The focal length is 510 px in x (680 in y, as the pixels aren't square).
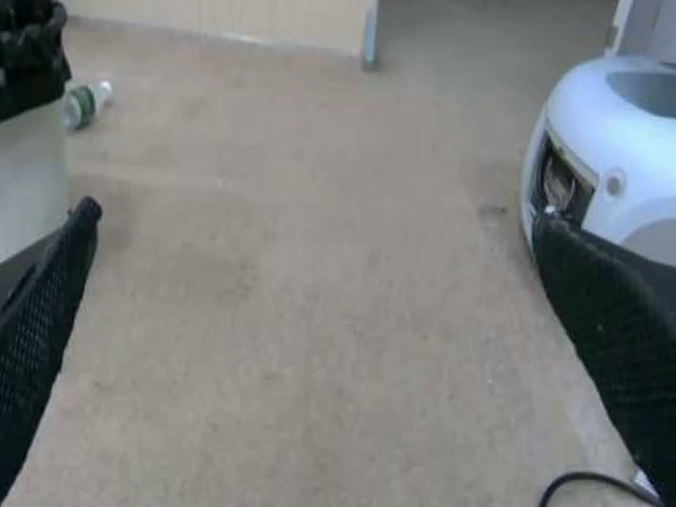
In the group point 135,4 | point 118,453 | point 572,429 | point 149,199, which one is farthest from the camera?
point 135,4

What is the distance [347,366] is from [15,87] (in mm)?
456

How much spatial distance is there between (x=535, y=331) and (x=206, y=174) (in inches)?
22.70

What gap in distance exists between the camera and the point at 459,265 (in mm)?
825

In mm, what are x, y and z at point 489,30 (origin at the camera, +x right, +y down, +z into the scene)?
(598, -665, 2100)

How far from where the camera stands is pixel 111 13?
1.558 metres

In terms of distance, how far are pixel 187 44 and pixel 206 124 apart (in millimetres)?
522

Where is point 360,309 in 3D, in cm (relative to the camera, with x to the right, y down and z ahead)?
(2.9, 5.8, 71.1)

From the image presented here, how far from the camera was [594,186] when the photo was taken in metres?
0.681

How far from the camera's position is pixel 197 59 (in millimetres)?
1395

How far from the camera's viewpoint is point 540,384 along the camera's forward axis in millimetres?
658

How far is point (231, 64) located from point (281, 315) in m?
0.883

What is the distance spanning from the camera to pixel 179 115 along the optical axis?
1.100 m

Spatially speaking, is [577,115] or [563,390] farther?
[577,115]

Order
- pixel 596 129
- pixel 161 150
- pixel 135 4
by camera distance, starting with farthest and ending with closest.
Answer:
pixel 135 4, pixel 161 150, pixel 596 129

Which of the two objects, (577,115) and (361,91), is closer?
(577,115)

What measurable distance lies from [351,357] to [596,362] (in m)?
0.544

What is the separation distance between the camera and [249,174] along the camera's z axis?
947 millimetres

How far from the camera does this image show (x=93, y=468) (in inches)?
18.61

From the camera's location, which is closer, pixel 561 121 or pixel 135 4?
pixel 561 121

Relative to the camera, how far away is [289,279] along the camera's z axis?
2.410 feet

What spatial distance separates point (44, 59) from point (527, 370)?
654mm

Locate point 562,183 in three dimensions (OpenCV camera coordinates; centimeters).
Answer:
(31.4, -7.5, 75.8)
